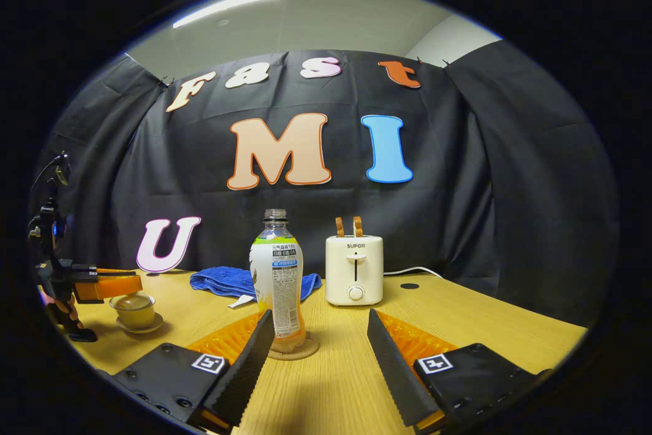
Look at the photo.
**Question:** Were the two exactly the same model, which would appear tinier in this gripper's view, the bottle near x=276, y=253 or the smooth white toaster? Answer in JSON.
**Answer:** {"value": "the smooth white toaster"}

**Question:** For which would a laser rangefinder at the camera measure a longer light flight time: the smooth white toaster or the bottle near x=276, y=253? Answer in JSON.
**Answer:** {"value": "the smooth white toaster"}

